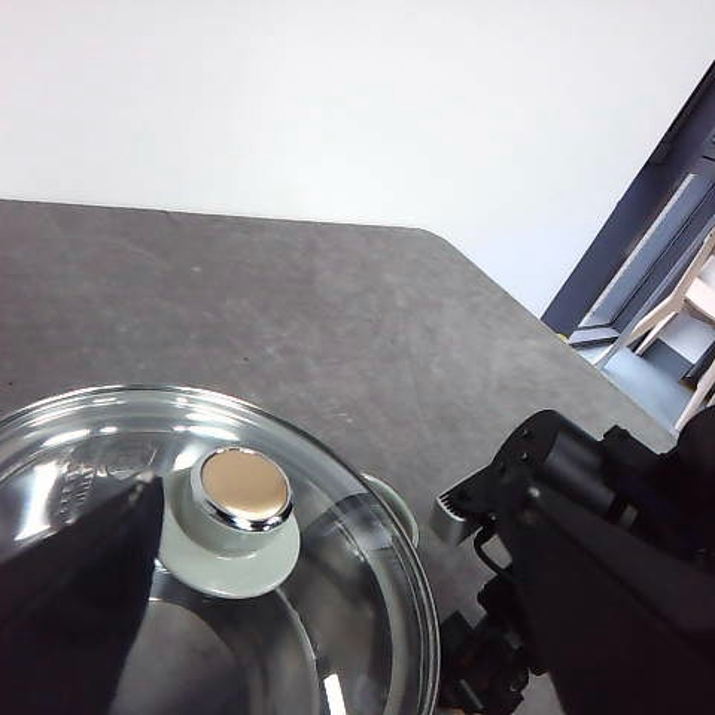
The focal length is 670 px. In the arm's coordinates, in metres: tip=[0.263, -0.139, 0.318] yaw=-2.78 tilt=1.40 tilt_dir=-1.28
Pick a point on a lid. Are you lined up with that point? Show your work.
Lid: at (23, 490)
Spot straight below the gripper: below the picture
Error right in the picture: about -0.088 m
Error up in the picture: about 0.140 m
Picture right, in the arm's axes = (cos(yaw), sin(yaw)) = (cos(-2.78), sin(-2.78)) = (-0.935, -0.354)
Picture up, in the arm's axes = (-sin(yaw), cos(yaw)) = (0.354, -0.935)
Move = error right * picture right + error up * picture up = -0.088 * (-0.935, -0.354) + 0.140 * (0.354, -0.935) = (0.132, -0.100) m
New position = tip + move = (0.263, -0.139) + (0.132, -0.100) = (0.395, -0.239) m
Distance to move = sqrt(0.132^2 + (-0.100)^2) = 0.166 m
Lined up (within 0.02 m)? 0.166 >= 0.02, so no
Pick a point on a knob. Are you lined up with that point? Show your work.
Knob: at (245, 490)
Spot straight below the gripper: below the picture
Error right in the picture: about 0.003 m
Error up in the picture: about 0.111 m
Picture right, in the arm's axes = (cos(yaw), sin(yaw)) = (cos(-2.78), sin(-2.78)) = (-0.935, -0.354)
Picture up, in the arm's axes = (-sin(yaw), cos(yaw)) = (0.354, -0.935)
Move = error right * picture right + error up * picture up = 0.003 * (-0.935, -0.354) + 0.111 * (0.354, -0.935) = (0.036, -0.105) m
New position = tip + move = (0.263, -0.139) + (0.036, -0.105) = (0.299, -0.244) m
Distance to move = sqrt(0.036^2 + (-0.105)^2) = 0.111 m
Lined up (within 0.02 m)? 0.111 >= 0.02, so no
